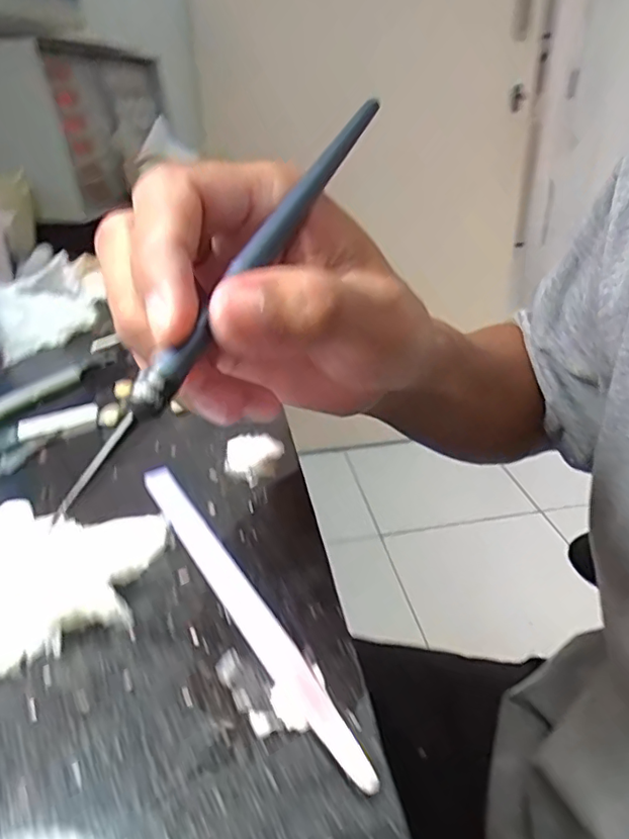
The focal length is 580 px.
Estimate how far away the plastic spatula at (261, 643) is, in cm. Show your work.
Edge pixels: (153, 469), (374, 795)
Actual span across the line of sight ≈ 12.2 cm
Span in pixels = sqrt((374 - 153)^2 + (795 - 469)^2) = 394 px
Distance from the camera = focal length * actual span / span in pixels = 580 * 12.2 / 394 = 18.0 cm
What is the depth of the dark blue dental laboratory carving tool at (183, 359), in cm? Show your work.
Edge pixels: (369, 100), (52, 524)
Actual span across the line of sight ≈ 13.9 cm
Span in pixels = sqrt((369 - 52)^2 + (524 - 100)^2) = 529 px
Distance from the camera = focal length * actual span / span in pixels = 580 * 13.9 / 529 = 15.2 cm
